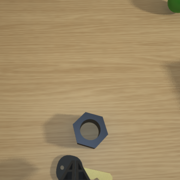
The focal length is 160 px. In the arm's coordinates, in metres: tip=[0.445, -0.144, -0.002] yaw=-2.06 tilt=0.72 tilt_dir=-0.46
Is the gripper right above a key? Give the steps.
Key: pixel (90, 171)
Spot straight below the gripper: (75, 165)
Error right in the image ≈ 0.014 m
Error up in the image ≈ -0.005 m
Image right, in the arm's axes = (cos(yaw), sin(yaw)) = (cos(-2.06), sin(-2.06)) = (-0.470, -0.883)
Image up, in the arm's axes = (-sin(yaw), cos(yaw)) = (0.883, -0.470)
Move = error right · image right + error up · image up = 0.014 · (-0.470, -0.883) + (-0.005) · (0.883, -0.470) = (-0.011, -0.010) m
New position = tip + move = (0.445, -0.144) + (-0.011, -0.010) = (0.434, -0.154) m
Length of the move = √((-0.011)² + (-0.010)²) = 0.015 m
Lined up (within 0.02 m)? 0.015 < 0.02, so yes
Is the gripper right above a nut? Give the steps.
Nut: pixel (96, 122)
Spot straight below the gripper: (75, 165)
Error right in the image ≈ 0.021 m
Error up in the image ≈ 0.042 m
Image right, in the arm's axes = (cos(yaw), sin(yaw)) = (cos(-2.06), sin(-2.06)) = (-0.470, -0.883)
Image up, in the arm's axes = (-sin(yaw), cos(yaw)) = (0.883, -0.470)
Move = error right · image right + error up · image up = 0.021 · (-0.470, -0.883) + 0.042 · (0.883, -0.470) = (0.027, -0.038) m
New position = tip + move = (0.445, -0.144) + (0.027, -0.038) = (0.472, -0.182) m
Length of the move = √(0.027² + (-0.038)²) = 0.047 m
Lined up (within 0.02 m)? 0.047 ≥ 0.02, so no
